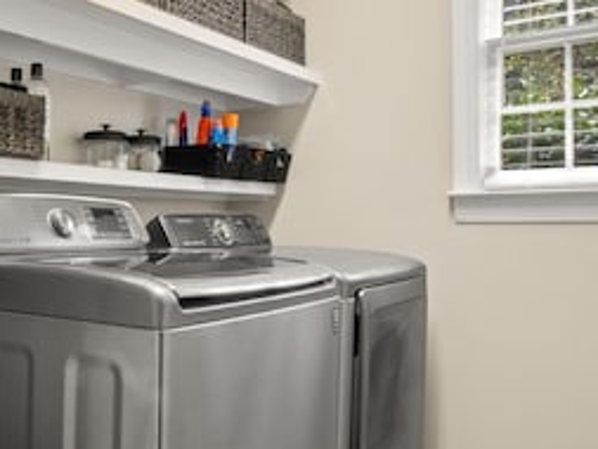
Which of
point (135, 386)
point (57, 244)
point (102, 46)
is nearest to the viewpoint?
point (135, 386)

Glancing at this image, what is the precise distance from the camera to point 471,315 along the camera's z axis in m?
2.81

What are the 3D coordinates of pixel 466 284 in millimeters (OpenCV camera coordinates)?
(561, 216, 2818)

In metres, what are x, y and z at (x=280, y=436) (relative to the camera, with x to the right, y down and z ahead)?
(-0.05, 0.47, 1.67)

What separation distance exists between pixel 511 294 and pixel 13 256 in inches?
69.4

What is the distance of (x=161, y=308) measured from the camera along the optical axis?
132cm

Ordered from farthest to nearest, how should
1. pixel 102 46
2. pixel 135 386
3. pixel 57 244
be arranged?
pixel 102 46 > pixel 57 244 > pixel 135 386

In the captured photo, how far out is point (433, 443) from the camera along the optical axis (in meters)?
2.85

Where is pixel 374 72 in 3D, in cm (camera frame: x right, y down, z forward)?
(26, -56, 293)

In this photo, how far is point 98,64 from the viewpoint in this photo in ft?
7.52

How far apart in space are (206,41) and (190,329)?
3.78ft

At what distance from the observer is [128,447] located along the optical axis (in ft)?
4.32

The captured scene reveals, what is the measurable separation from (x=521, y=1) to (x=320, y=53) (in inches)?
27.4

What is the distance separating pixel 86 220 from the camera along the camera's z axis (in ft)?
6.21

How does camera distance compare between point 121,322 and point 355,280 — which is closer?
point 121,322

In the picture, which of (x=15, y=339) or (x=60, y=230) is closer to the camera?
(x=15, y=339)

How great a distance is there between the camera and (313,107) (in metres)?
3.04

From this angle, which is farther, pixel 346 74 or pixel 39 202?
pixel 346 74

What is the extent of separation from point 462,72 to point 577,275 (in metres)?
0.77

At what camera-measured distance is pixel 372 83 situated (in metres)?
2.93

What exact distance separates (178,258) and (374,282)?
56 cm

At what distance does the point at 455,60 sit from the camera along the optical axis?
9.14 feet

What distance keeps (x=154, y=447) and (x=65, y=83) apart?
52.1 inches
